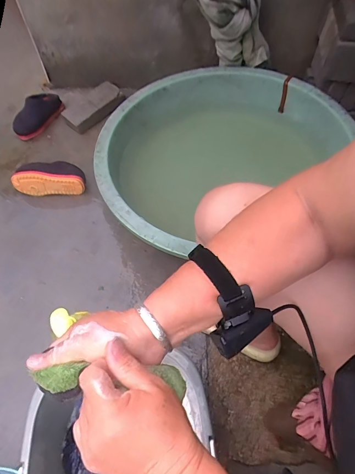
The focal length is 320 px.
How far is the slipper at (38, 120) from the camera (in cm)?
111.9
